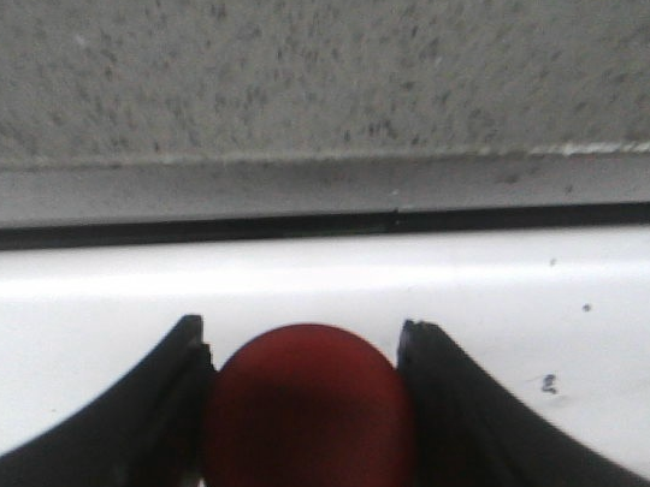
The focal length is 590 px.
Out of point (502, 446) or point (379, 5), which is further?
point (379, 5)

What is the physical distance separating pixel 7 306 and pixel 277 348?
0.590ft

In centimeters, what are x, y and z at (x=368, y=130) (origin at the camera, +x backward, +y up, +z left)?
(-16.6, 3.2, -1.2)

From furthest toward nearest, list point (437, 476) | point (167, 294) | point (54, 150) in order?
point (167, 294) > point (54, 150) > point (437, 476)

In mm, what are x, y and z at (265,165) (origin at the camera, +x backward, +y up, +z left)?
(-166, 22, 17)

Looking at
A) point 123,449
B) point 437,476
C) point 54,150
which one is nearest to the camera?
point 123,449

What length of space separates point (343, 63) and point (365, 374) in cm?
9.9

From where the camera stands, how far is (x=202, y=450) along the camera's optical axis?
105mm

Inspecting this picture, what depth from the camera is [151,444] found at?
7.9cm

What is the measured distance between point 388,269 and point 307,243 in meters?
0.04

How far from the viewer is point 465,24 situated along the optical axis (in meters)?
0.17

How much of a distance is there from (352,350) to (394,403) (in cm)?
1.2

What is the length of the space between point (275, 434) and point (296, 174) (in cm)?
9.1

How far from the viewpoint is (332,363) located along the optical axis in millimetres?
106

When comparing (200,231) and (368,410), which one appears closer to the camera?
(368,410)

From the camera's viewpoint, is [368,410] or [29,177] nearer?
[368,410]

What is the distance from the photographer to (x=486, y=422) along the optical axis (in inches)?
3.29

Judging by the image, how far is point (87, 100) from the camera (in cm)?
16.4

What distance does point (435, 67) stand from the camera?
0.563 ft

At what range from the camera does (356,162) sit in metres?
0.17

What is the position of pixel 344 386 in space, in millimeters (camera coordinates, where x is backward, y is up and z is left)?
(-105, -25, -3)

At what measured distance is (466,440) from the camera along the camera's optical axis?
8.7cm

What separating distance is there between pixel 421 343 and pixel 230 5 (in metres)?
0.12
